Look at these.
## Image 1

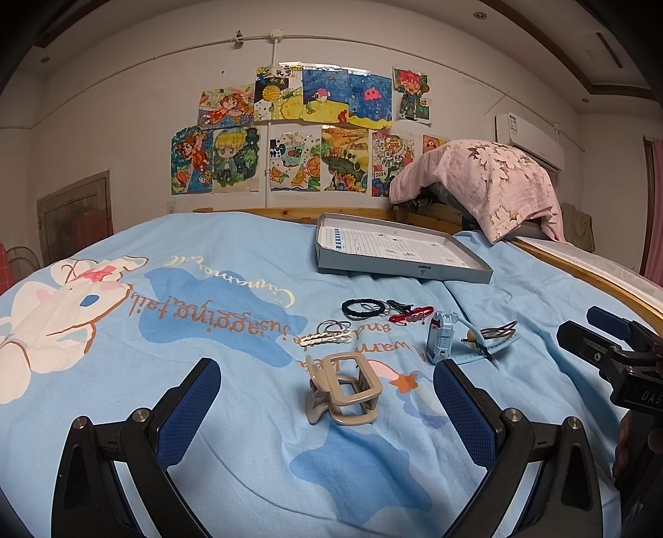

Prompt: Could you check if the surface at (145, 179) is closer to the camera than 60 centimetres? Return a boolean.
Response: False

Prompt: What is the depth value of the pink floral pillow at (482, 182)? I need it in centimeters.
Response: 62.8 centimetres or so.

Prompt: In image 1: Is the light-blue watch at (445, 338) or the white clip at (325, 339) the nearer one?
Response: The light-blue watch, I think.

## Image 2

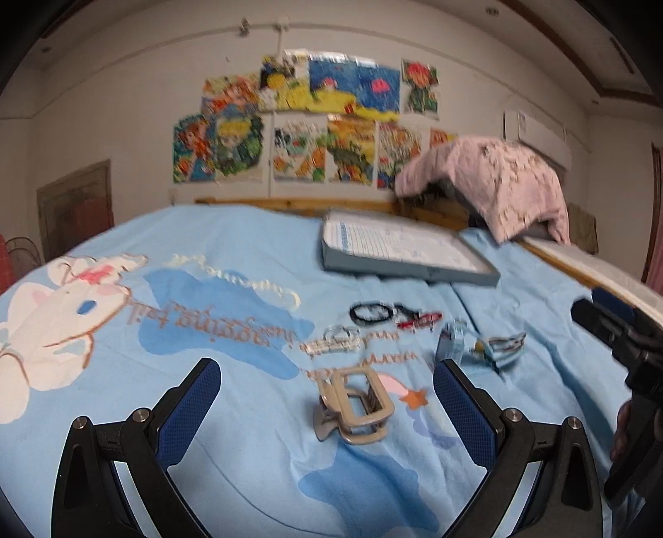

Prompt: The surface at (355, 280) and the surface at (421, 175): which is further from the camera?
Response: the surface at (421, 175)

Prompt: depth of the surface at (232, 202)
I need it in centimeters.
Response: It's about 119.4 centimetres away.

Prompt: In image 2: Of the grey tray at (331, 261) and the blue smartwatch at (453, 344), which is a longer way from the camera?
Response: The farther one is the grey tray.

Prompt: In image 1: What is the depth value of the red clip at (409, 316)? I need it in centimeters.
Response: It's about 32.9 centimetres away.

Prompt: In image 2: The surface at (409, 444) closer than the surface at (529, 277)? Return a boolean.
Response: True

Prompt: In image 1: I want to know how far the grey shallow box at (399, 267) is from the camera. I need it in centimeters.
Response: The camera is 41.7 centimetres from the grey shallow box at (399, 267).

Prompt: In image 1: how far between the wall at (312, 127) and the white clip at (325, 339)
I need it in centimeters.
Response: Best guess: 124.8 centimetres.

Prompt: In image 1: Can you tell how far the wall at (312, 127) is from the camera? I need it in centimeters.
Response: The depth is 113.8 centimetres.

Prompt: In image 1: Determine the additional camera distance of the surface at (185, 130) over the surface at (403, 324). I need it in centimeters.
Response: Approximately 70.8 centimetres.

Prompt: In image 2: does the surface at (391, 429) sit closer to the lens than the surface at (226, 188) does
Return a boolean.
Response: True

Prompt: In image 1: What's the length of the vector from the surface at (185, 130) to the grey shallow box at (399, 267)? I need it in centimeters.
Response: It comes to 134.6 centimetres.

